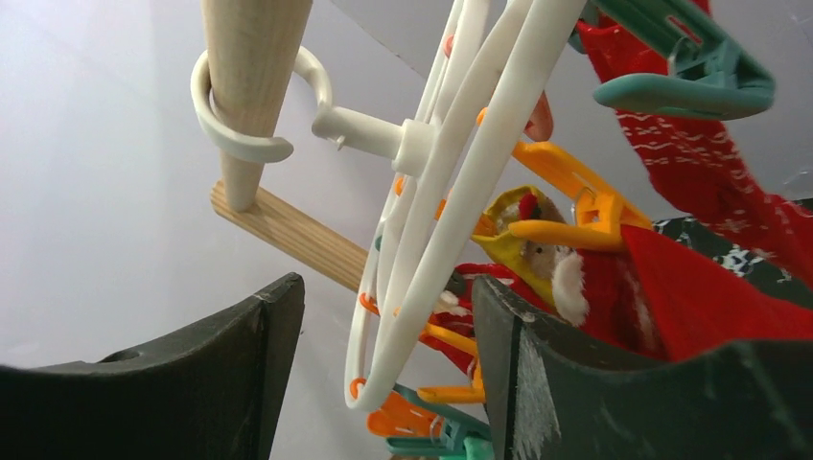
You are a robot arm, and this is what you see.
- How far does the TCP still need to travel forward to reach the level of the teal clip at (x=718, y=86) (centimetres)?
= 1.6
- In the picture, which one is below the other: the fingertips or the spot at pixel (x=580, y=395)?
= the spot at pixel (x=580, y=395)
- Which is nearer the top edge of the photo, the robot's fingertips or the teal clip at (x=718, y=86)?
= the teal clip at (x=718, y=86)
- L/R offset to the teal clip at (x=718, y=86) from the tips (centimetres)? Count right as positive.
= +9.0
